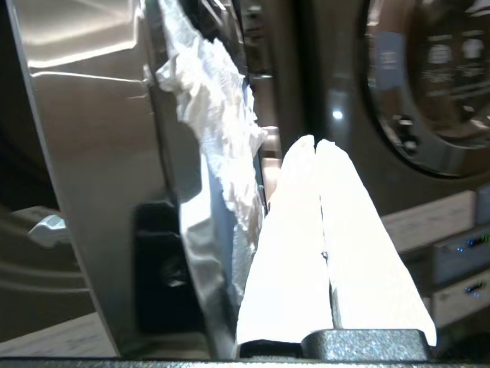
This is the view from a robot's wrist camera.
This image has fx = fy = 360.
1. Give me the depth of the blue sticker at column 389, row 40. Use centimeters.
Close to 61.0 cm.
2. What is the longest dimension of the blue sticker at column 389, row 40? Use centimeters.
Roughly 9.5 cm at its longest.
